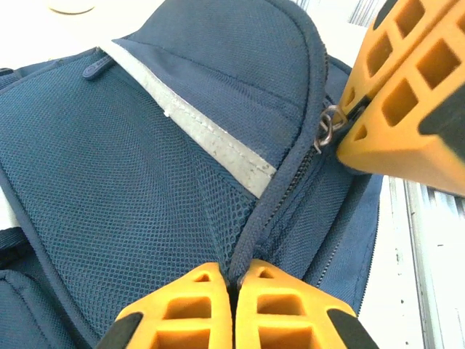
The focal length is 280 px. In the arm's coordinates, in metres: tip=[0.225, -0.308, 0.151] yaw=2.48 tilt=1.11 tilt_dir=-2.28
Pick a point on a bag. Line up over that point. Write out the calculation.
Bag: at (160, 155)
Spot straight below the gripper: (231, 276)
Offset right in the picture ≈ -0.035 m
Offset up in the picture ≈ 0.063 m
Picture right, in the arm's axes = (cos(yaw), sin(yaw)) = (cos(2.48), sin(2.48)) = (-0.789, 0.614)
Picture up, in the arm's axes = (-sin(yaw), cos(yaw)) = (-0.614, -0.789)
Move = offset right * picture right + offset up * picture up = -0.035 * (-0.789, 0.614) + 0.063 * (-0.614, -0.789) = (-0.011, -0.071) m
Target = tip + move = (0.225, -0.308) + (-0.011, -0.071) = (0.214, -0.379) m
Distance to move = sqrt((-0.011)^2 + (-0.071)^2) = 0.072 m
Already lined up (within 0.02 m)? 0.072 >= 0.02, so no
